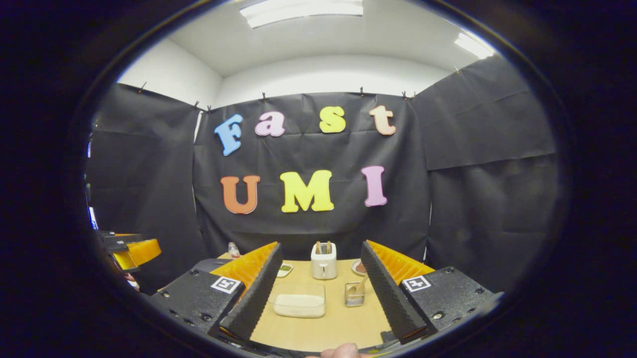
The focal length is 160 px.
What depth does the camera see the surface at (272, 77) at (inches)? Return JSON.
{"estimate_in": 57.1}
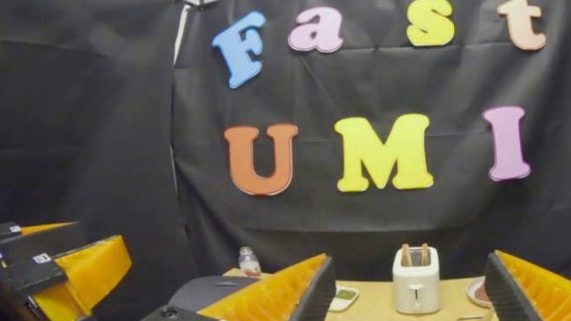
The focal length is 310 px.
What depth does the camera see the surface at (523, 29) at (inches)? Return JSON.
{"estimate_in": 33.6}
